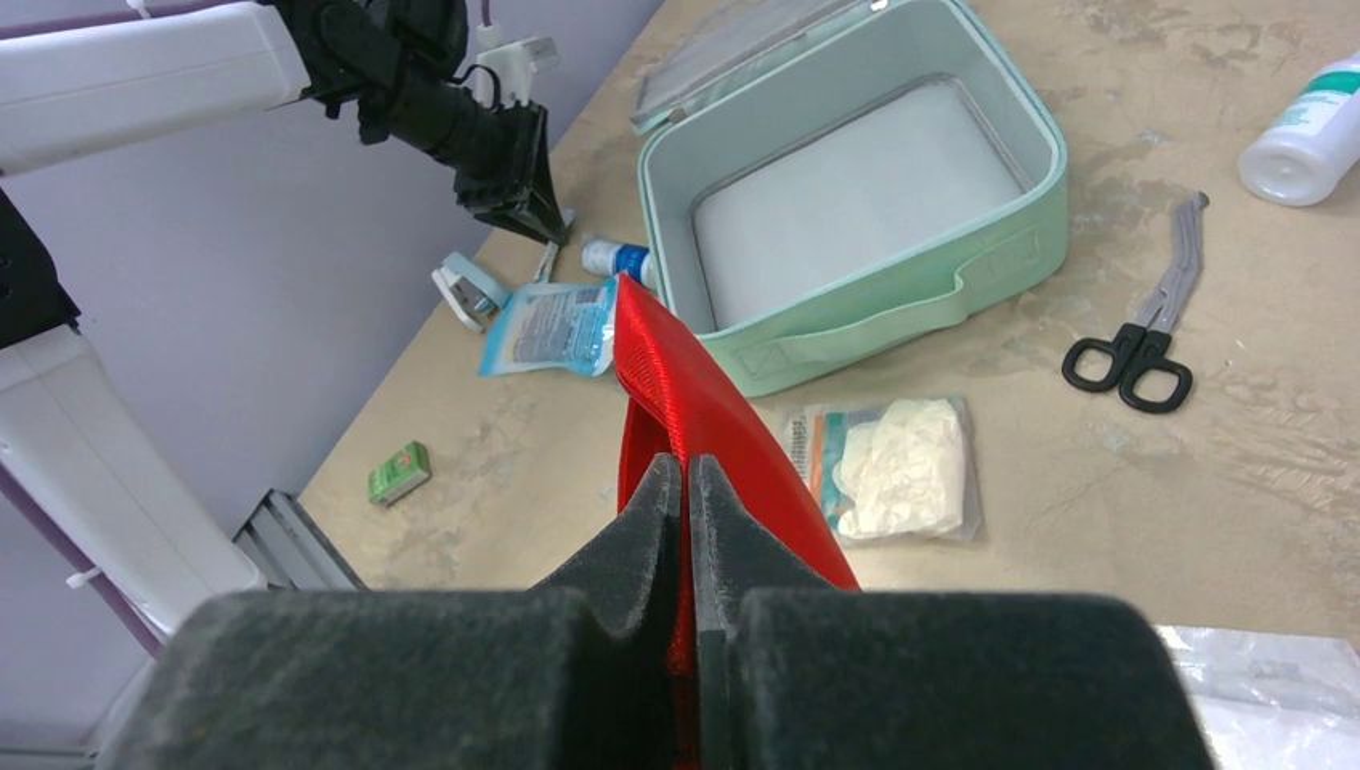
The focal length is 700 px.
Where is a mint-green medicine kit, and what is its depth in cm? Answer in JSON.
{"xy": [852, 164], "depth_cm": 54.3}
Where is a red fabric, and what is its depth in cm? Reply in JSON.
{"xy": [692, 417], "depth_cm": 15.2}
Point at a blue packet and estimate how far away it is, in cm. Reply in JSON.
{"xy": [554, 321], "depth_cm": 60.8}
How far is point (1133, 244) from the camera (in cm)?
41.9
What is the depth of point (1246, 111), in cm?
42.4
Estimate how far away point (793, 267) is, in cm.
52.6
